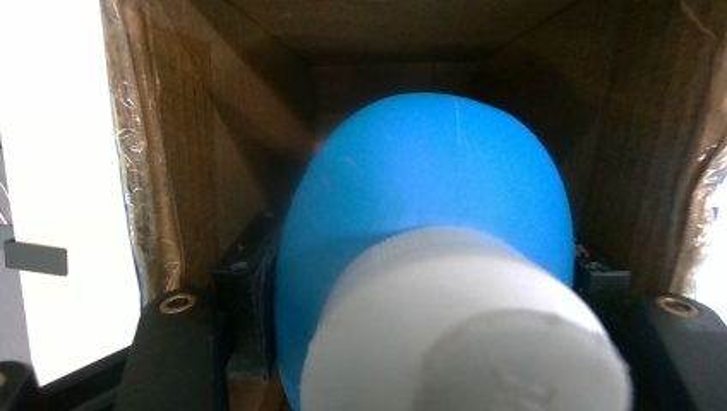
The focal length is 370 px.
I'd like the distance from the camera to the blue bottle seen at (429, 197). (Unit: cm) Maybe 7.2cm.
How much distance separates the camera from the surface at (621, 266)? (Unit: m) The camera is 0.072m from the surface at (621, 266).
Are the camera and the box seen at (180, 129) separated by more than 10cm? no
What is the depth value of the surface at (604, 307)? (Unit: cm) The surface at (604, 307) sits about 7.3cm away.
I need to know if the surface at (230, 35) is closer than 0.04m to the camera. no
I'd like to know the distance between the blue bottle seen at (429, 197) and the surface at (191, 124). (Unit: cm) The distance is about 5.0cm.
